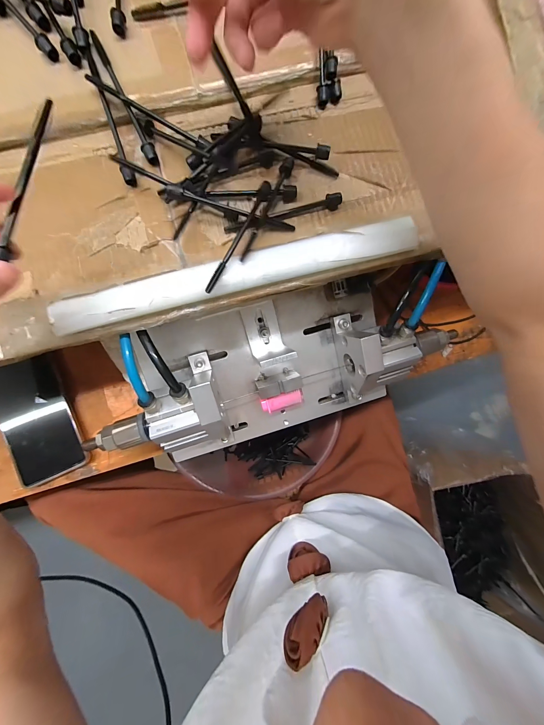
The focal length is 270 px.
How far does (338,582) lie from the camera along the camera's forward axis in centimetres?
24.8

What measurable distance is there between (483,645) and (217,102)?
0.432 m

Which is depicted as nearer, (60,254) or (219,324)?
(60,254)

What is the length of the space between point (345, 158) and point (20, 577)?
0.449m

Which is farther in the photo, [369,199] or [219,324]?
[219,324]

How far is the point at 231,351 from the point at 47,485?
0.897 feet

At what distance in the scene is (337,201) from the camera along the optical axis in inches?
8.78

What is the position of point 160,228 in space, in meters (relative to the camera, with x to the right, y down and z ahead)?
(-0.091, -0.110, 0.219)

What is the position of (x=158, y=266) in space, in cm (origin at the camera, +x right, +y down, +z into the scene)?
(-9.2, -7.8, 21.8)

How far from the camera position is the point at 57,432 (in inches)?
12.47

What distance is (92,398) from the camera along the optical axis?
0.335m

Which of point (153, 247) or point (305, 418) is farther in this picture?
point (305, 418)

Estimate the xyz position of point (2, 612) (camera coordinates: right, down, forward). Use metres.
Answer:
(-0.205, 0.190, 0.204)

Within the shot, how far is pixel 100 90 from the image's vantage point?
0.688 feet

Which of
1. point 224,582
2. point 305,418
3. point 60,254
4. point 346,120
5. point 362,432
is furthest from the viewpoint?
point 362,432

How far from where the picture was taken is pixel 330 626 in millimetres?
217

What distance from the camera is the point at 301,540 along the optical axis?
14.36 inches

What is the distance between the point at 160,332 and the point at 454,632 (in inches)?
13.16

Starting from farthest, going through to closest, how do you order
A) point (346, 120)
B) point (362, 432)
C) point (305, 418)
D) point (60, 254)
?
point (362, 432) > point (305, 418) > point (346, 120) > point (60, 254)

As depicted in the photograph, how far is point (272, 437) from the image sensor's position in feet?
1.806

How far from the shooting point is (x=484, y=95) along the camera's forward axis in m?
0.126

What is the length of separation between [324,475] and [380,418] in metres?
0.149

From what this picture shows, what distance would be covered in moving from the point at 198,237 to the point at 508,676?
33.9 centimetres
